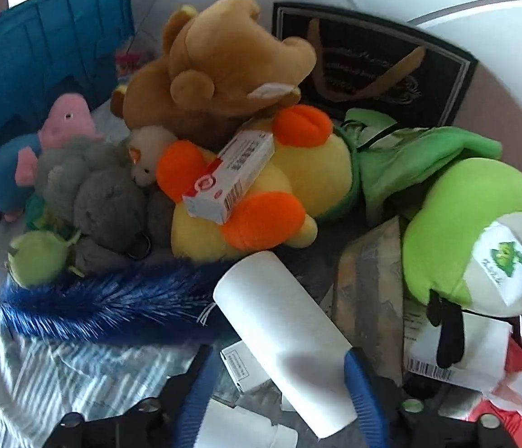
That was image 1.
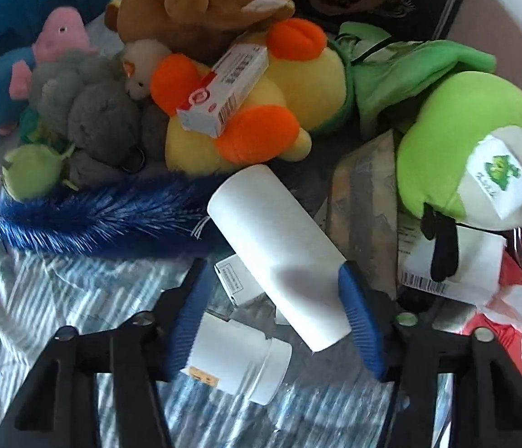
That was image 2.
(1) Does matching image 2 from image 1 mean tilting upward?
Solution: No
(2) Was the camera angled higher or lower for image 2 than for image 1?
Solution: Lower
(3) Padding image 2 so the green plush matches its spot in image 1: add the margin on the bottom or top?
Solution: Top
